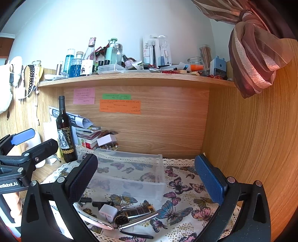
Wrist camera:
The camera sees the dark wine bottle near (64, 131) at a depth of 37.9 cm.
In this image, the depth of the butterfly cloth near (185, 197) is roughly 28.0 cm.
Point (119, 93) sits 51.0 cm from the camera.
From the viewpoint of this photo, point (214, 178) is 6.6 cm away.
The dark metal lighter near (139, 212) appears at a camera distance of 22.3 cm.
